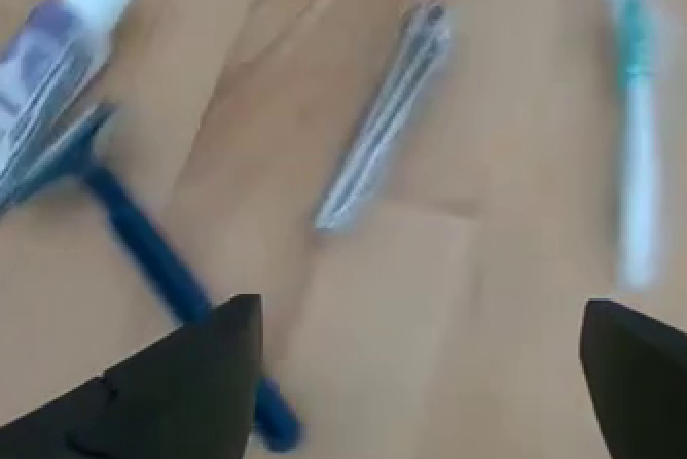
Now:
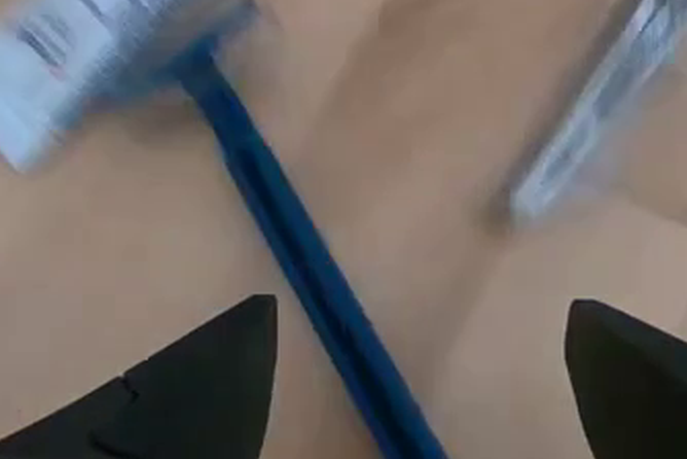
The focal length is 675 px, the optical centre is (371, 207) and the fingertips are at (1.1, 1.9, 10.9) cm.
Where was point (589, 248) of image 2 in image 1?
[387, 246]
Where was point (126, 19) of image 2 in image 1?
[18, 131]
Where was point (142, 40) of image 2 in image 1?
[34, 144]
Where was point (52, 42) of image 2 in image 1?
out of view
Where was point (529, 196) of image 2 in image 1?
[330, 217]
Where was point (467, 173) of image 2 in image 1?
[294, 200]
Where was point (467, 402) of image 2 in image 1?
[308, 373]
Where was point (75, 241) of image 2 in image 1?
[9, 303]
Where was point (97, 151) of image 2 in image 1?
[13, 232]
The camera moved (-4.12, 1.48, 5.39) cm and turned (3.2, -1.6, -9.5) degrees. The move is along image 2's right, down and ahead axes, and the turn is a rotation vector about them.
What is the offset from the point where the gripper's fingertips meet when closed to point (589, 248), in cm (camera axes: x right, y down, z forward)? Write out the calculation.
In image 1: (387, 246)
Lens distortion: small
Without the rotation = (387, 246) rotated by (-3.2, 1.6, 9.5) degrees = (396, 288)
Shift in x = 396 - 589 = -193 px
Pixels from centre = 396 - 371 = 25 px
Depth = (focal length × move right - pixels from centre × move ahead) / shift = (675 × (-4.12) - 25 × 5.39) / (-193) = (-2781 - 134.75) / (-193) = -2915.75 / (-193) = 15.1 cm
Right of the camera = (x - centre x) × depth / focal length = (589 - 371) × 15.1 / 675 = 4.9 cm
Down from the camera = (y - centre y) × depth / focal length = (248 - 207) × 15.1 / 675 = 0.9 cm
From the fingertips = (right, down, depth) - fingertips = (4.9, 0.9, 15.1) - (1.1, 1.9, 10.9) = (3.8, -1.0, 4.2) cm
Is that point where the fingertips would close? no
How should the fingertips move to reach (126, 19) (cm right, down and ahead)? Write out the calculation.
In image 1: (18, 131)
Lens distortion: small
Without the rotation = (18, 131) rotated by (-3.2, 1.6, 9.5) degrees = (58, 115)
Shift in y = 115 - 19 = 96 px
Pixels from centre = 115 - 207 = -92 px
Depth = (focal length × move down - pixels from centre × move ahead) / shift = (675 × 1.48 - (-92) × 5.39) / 96 = (999 - (-495.88)) / 96 = 1494.88 / 96 = 15.6 cm
Right of the camera = (x - centre x) × depth / focal length = (126 - 371) × 15.6 / 675 = -5.7 cm
Down from the camera = (y - centre y) × depth / focal length = (19 - 207) × 15.6 / 675 = -4.3 cm
From the fingertips = (right, down, depth) - fingertips = (-5.7, -4.3, 15.6) - (1.1, 1.9, 10.9) = (-6.8, -6.2, 4.7) cm
Is that point where the fingertips would close? no
